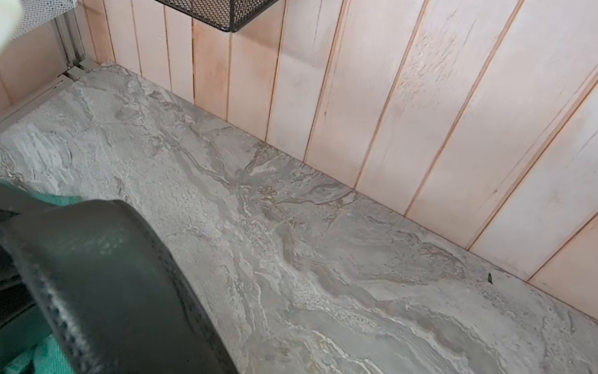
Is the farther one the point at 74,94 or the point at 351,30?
the point at 74,94

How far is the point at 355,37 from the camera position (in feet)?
1.53

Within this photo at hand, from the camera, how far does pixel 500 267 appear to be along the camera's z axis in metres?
0.54

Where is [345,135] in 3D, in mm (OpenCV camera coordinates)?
(54, -64, 550)

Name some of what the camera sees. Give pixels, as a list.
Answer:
- belt [124, 300]

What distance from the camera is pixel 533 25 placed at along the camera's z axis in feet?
1.29

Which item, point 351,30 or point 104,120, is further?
point 104,120

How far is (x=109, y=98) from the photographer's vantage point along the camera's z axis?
0.63 m

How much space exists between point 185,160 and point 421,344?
1.195 feet

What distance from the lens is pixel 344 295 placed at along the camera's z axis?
479mm

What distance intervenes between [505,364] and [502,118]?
0.754 feet

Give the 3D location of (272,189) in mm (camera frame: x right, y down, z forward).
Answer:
(-42, 2, 561)

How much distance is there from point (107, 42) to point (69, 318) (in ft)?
2.31

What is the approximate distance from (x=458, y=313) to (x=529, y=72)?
0.24 m

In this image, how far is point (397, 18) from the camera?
438mm

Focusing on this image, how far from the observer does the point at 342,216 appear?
548 mm

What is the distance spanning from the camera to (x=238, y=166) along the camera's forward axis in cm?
57.8

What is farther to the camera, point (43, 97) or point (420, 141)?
point (43, 97)
